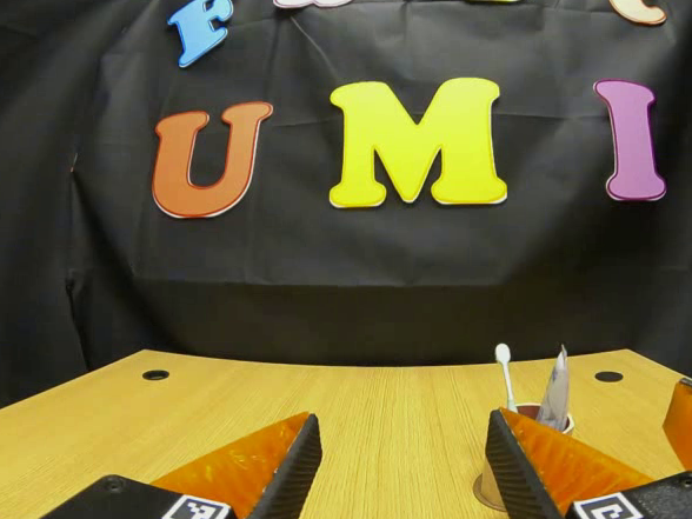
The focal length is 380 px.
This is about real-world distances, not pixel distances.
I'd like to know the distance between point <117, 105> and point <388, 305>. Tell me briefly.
Around 88.0 centimeters.
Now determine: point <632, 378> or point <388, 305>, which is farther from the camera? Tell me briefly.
Point <388, 305> is the more distant one.
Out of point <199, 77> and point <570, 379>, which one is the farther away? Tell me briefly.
Point <199, 77>, by depth.
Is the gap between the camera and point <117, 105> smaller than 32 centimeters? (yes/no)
no
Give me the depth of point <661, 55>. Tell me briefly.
Point <661, 55> sits about 53.0 centimeters away.
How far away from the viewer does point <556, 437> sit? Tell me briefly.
About 9.0 centimeters.
